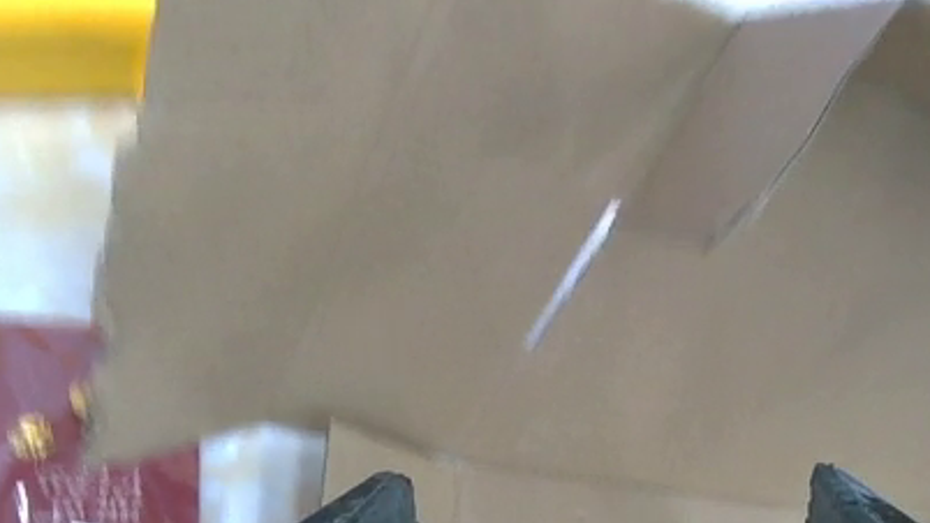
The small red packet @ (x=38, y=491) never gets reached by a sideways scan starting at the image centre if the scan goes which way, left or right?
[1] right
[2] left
1
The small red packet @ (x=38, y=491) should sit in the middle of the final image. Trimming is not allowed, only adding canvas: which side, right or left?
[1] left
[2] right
1
